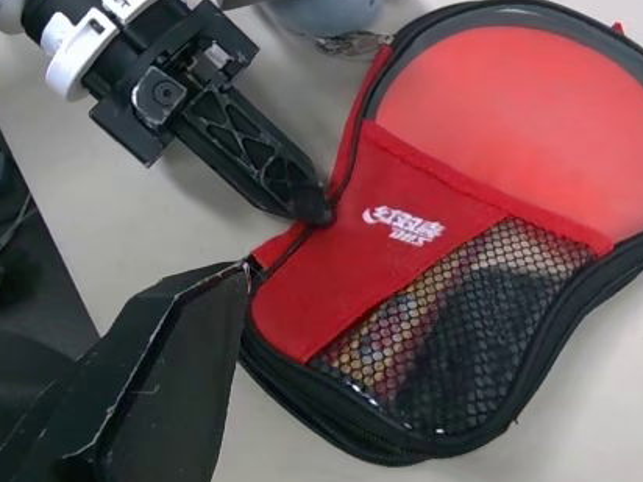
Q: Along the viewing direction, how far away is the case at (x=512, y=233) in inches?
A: 10.1 inches
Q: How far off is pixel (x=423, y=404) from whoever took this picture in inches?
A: 8.8 inches
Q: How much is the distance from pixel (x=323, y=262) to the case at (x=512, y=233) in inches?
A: 3.2 inches
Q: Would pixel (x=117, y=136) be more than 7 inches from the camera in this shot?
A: Yes
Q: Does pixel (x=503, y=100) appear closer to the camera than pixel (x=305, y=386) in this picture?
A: No
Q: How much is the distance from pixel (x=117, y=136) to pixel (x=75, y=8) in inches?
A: 1.9 inches
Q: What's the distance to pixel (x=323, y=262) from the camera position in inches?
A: 10.0 inches
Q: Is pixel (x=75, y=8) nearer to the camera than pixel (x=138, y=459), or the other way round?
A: Pixel (x=138, y=459)
